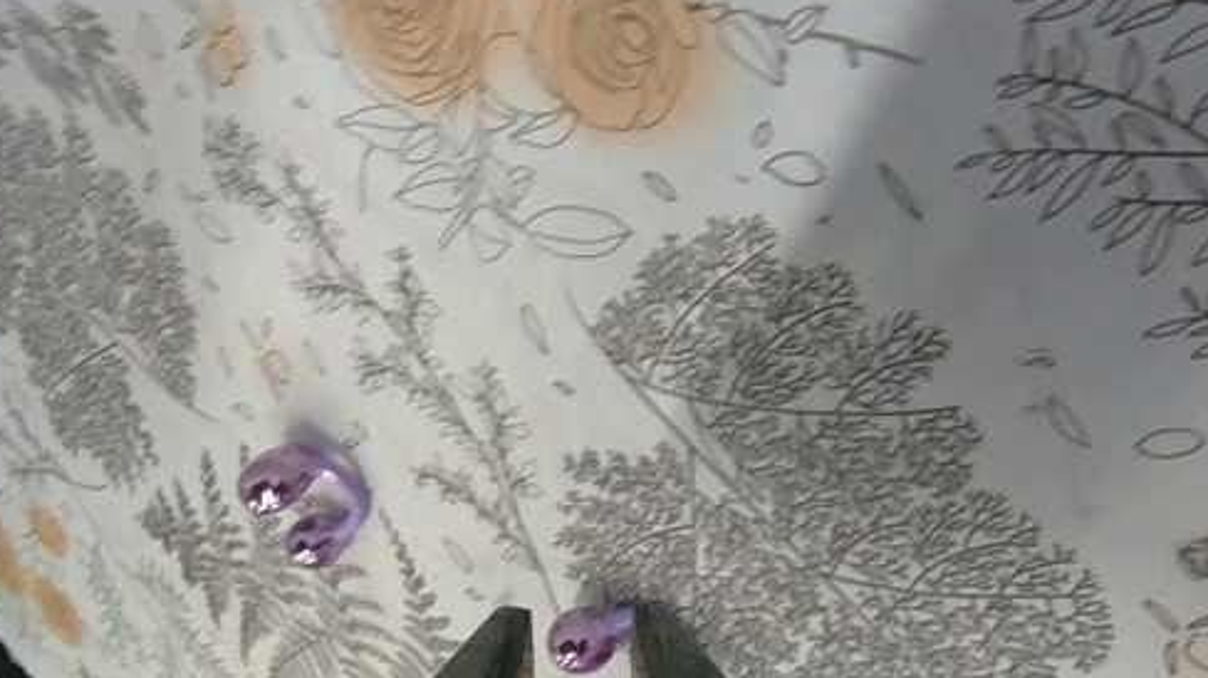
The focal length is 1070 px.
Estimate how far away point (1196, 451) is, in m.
0.13
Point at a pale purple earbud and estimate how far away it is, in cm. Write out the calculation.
Position in the image: (280, 473)
Endpoints: (263, 456), (350, 543)
Apparent size = sqrt((350 - 263)**2 + (543 - 456)**2) = 123 px
Real size ~ 2.7 cm
Depth = focal length * real size / apparent size = 1070 * 2.7 / 123 = 23.5 cm
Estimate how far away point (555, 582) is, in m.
0.21
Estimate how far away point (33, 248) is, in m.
0.28
